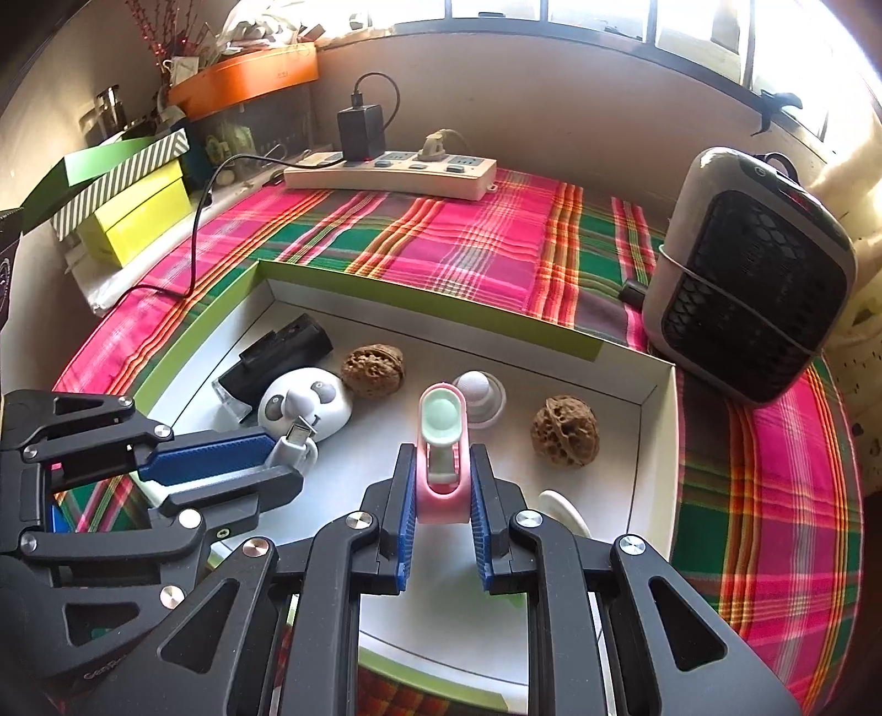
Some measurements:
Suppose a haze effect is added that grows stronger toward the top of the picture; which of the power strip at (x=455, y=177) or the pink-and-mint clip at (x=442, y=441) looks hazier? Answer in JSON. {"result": "the power strip"}
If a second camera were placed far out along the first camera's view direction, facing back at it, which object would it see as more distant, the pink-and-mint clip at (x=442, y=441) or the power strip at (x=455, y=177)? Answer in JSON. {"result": "the pink-and-mint clip"}
